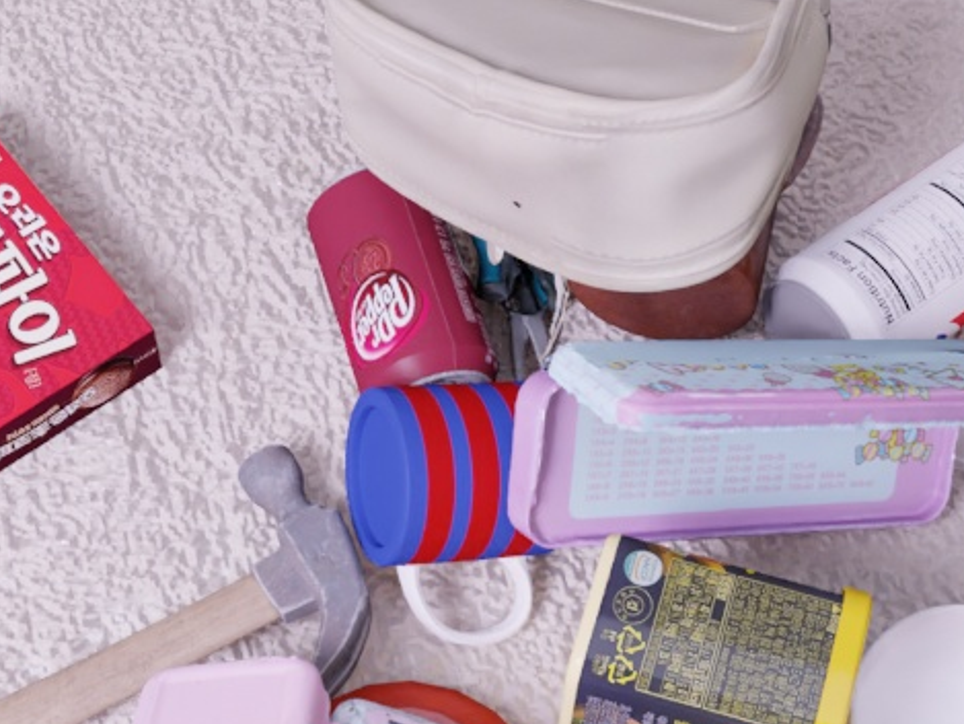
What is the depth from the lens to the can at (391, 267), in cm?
84.8
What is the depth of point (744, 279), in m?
0.801
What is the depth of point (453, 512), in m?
0.761
